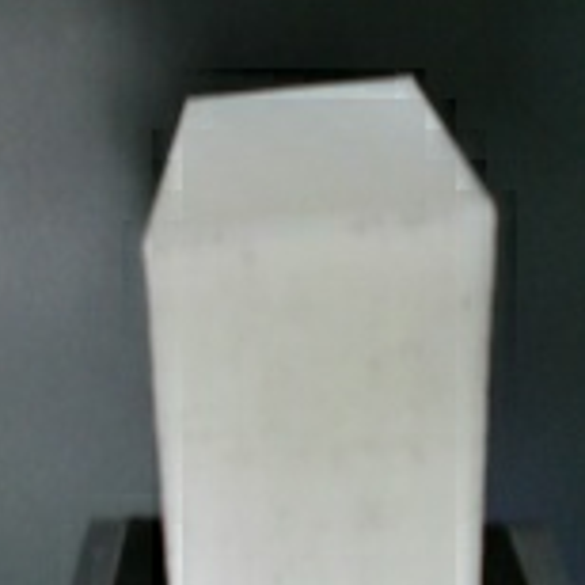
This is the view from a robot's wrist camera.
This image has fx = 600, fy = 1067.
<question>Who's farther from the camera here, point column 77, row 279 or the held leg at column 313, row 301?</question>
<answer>point column 77, row 279</answer>
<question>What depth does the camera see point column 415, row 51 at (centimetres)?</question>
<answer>That's 8.9 cm.</answer>
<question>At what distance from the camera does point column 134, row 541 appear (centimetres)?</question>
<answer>The depth is 8.1 cm.</answer>
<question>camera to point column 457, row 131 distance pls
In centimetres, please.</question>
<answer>I'd estimate 9.6 cm.</answer>
